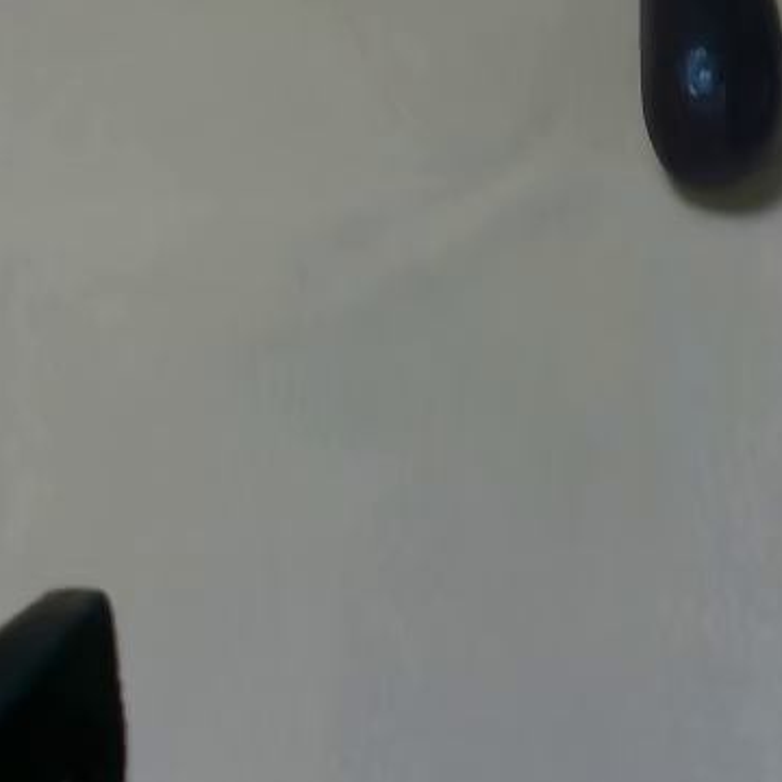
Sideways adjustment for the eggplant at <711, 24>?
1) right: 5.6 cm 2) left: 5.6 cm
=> 1)
